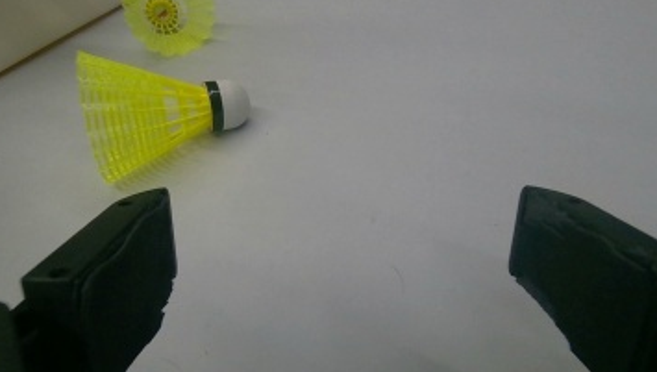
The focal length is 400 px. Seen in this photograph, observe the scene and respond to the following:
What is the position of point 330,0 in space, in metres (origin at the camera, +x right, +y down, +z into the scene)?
(0.001, -0.153, 0.330)

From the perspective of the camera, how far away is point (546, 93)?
0.20 metres

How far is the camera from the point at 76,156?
224mm

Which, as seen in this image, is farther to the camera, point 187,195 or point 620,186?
point 187,195

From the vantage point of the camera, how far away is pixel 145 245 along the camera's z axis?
0.08 m

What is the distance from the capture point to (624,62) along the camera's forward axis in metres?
0.21

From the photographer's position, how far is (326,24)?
298mm

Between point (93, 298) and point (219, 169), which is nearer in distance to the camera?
point (93, 298)

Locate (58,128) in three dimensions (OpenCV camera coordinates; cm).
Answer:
(-17.5, -3.7, 24.9)

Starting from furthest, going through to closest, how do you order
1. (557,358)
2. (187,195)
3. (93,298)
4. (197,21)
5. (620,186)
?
1. (197,21)
2. (187,195)
3. (620,186)
4. (557,358)
5. (93,298)

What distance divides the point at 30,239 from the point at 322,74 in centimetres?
17.8

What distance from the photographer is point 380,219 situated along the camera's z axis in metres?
0.16

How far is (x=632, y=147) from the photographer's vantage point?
0.563ft

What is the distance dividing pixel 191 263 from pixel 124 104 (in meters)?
0.08

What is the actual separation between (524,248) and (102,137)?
0.572 ft

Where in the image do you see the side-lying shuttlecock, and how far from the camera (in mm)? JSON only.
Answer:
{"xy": [152, 113], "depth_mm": 187}

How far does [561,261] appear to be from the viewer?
82mm

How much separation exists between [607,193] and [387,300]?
0.10 m
